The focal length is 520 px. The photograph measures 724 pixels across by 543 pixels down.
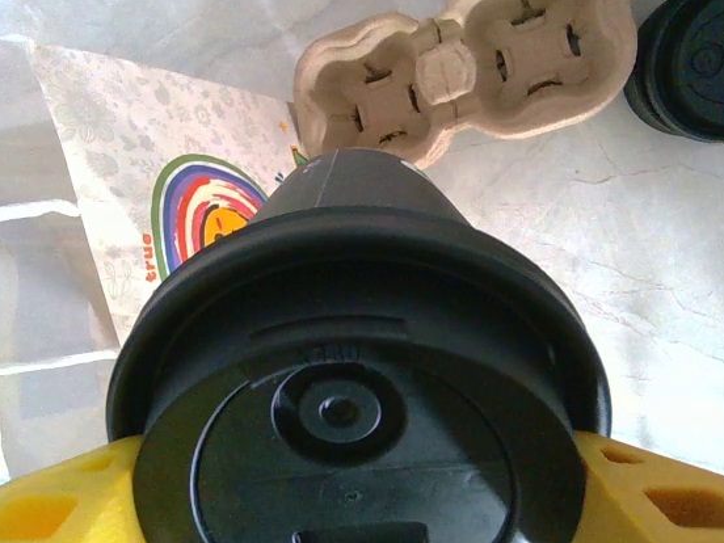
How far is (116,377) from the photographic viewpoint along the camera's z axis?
8.2 cm

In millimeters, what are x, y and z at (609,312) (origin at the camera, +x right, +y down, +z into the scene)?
(182, 31, 383)

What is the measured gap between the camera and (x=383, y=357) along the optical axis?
67 mm

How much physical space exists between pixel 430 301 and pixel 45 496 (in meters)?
0.060

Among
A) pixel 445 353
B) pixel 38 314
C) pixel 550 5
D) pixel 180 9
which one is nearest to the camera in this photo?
pixel 445 353

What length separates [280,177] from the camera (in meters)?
0.332

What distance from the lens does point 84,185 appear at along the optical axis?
188 millimetres

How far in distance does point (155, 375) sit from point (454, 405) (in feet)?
0.159

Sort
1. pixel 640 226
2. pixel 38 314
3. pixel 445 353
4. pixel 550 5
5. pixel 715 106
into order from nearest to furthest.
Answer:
pixel 445 353 → pixel 38 314 → pixel 715 106 → pixel 550 5 → pixel 640 226

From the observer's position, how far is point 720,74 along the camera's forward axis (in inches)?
10.87

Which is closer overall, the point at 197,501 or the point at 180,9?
the point at 197,501

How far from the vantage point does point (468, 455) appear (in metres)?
0.075

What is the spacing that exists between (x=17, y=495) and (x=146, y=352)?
0.083 ft

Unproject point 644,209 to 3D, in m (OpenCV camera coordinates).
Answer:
(0.198, -0.044, 0.363)

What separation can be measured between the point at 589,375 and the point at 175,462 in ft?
0.218

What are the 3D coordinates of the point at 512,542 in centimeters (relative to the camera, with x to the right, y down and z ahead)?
(2.4, 4.3, 8.1)

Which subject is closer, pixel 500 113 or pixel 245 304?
pixel 245 304

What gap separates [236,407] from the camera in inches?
2.78

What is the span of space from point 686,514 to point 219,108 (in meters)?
0.288

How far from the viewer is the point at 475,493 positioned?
0.077 metres

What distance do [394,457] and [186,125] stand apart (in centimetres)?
23.3

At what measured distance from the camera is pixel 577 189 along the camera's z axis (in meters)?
0.377

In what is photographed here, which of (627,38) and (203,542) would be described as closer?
(203,542)
